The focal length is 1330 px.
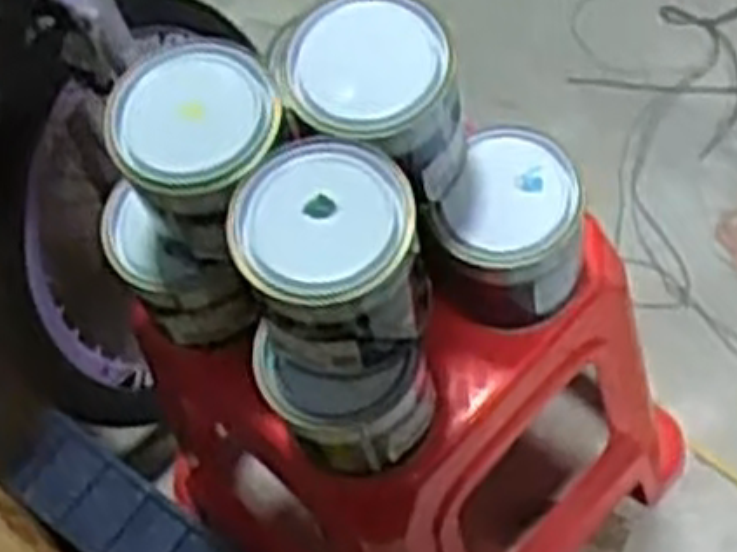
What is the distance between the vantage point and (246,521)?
116.6 centimetres

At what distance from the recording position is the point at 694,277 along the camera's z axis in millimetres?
1401

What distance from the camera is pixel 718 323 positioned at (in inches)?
54.54

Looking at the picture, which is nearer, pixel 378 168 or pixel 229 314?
pixel 378 168

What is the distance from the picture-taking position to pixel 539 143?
33.74 inches

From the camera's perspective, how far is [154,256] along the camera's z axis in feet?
2.79

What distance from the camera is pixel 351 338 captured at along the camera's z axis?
79.6 centimetres

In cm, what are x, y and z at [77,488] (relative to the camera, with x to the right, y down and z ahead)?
(-25.1, 18.4, 116.5)

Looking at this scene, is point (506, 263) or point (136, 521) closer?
point (506, 263)

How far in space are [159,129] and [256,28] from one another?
756 millimetres

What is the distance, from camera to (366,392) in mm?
813

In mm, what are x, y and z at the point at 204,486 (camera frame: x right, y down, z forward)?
(-143, 185, 1177)

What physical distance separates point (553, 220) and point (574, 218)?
0.54 inches

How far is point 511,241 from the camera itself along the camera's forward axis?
837mm

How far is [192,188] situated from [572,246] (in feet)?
0.83

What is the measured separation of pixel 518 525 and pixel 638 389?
11.55 inches

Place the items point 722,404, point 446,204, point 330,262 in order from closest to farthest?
point 330,262, point 446,204, point 722,404

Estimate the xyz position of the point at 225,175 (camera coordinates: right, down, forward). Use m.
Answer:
(-0.081, -0.058, 0.764)

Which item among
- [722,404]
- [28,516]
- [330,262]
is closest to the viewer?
[330,262]

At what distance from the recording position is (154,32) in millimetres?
1187

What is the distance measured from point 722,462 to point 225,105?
78.0 centimetres

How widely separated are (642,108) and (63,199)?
2.098 feet

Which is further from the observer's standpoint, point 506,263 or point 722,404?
point 722,404
